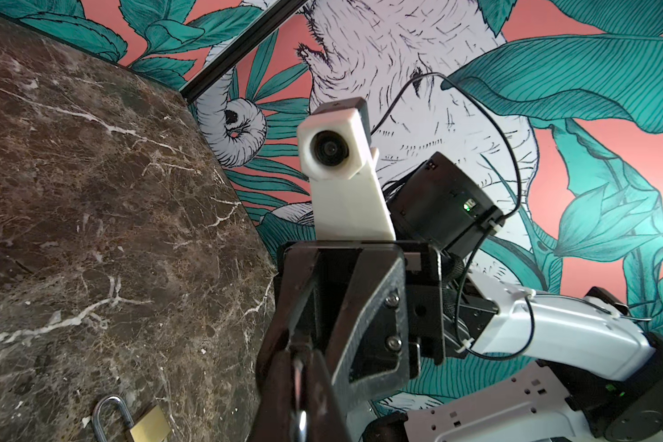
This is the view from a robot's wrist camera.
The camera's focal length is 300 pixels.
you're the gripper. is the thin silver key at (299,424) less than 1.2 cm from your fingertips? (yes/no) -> no
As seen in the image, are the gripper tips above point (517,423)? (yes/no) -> Yes.
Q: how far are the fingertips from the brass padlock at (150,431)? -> It measures 26.8 cm.
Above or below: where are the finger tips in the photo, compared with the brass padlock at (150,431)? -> In the photo, the finger tips are above the brass padlock at (150,431).
